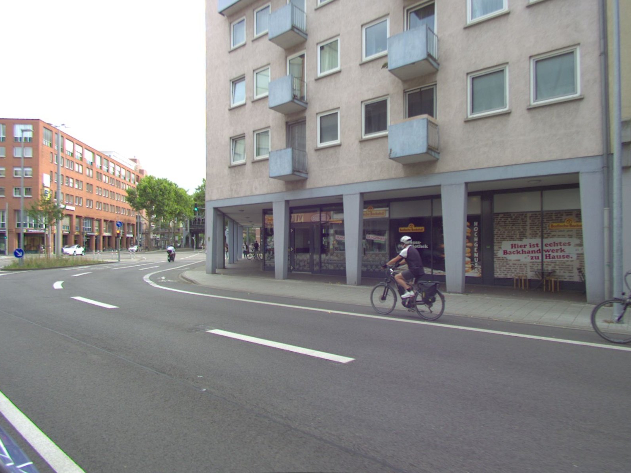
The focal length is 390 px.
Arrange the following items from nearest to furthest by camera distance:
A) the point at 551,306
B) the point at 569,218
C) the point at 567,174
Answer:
1. the point at 551,306
2. the point at 567,174
3. the point at 569,218

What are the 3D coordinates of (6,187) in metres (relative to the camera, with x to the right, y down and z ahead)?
(-51.57, -7.93, 64.11)

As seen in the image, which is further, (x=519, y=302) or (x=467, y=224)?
(x=467, y=224)

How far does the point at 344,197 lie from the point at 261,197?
380 cm

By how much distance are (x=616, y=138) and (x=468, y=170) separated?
11.7 ft

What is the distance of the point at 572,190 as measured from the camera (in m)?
13.0

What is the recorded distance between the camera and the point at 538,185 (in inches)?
537

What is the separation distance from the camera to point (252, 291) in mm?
14000

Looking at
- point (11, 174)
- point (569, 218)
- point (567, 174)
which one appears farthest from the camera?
point (11, 174)

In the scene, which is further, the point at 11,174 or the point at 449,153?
the point at 11,174

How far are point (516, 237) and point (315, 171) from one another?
25.4ft

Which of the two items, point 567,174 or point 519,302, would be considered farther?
point 567,174

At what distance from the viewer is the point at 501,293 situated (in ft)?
38.8

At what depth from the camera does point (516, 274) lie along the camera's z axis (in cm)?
1403

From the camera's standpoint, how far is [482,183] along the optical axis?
13.5m

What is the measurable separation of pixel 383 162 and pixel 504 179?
389cm

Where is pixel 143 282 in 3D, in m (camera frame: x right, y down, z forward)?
(-7.22, 1.88, 16.30)

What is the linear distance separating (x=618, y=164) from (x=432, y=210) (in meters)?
7.90

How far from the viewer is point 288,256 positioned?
56.3 feet

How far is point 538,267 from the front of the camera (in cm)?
1363

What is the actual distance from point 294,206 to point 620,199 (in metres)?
13.7

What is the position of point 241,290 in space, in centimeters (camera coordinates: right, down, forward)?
(-271, 190, 1429)

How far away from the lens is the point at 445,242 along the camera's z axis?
15609 millimetres
